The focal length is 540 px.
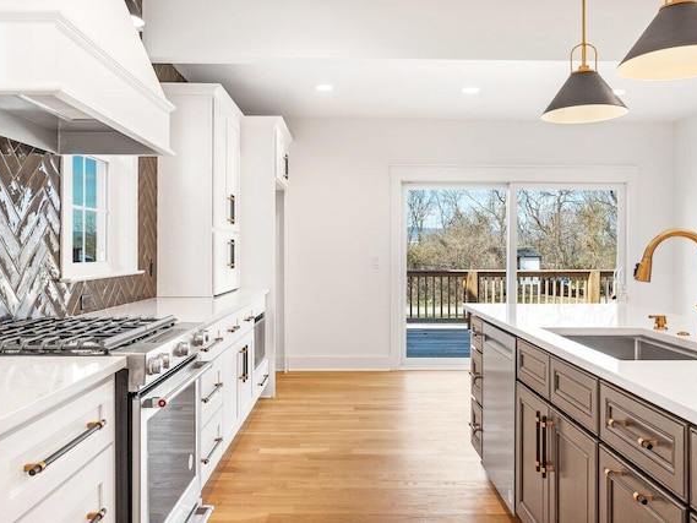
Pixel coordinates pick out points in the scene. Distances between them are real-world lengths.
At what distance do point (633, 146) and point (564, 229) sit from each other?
43.3 inches

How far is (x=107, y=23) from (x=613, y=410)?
2.02 metres

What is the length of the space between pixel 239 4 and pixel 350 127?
230 cm

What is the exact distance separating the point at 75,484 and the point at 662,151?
6.02 meters

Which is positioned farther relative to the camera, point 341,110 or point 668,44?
point 341,110

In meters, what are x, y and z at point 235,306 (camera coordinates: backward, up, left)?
(-3.23, -0.27, 0.67)

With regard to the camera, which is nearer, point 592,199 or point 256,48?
point 256,48

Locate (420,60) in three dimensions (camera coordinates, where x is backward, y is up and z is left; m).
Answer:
(-3.33, 1.24, -0.45)

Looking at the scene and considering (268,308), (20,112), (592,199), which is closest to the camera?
(20,112)

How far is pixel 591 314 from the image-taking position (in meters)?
2.75

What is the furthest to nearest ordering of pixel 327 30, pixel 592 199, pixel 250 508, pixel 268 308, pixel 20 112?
pixel 592 199 > pixel 268 308 > pixel 327 30 > pixel 250 508 > pixel 20 112

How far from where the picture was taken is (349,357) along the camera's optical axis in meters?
5.53

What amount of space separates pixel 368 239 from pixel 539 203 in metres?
1.86

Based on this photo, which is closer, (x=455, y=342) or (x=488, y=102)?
(x=488, y=102)

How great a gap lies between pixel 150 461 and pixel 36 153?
4.74 ft

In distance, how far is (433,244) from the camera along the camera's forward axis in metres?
5.73

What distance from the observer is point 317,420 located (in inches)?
153

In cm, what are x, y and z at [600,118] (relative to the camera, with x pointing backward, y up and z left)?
(-257, 68, -121)

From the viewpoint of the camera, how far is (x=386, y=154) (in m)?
5.51

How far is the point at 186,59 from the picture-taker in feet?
11.0

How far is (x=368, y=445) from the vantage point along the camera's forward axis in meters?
3.38

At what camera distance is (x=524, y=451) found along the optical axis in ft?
7.12

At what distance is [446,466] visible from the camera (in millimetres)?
3048
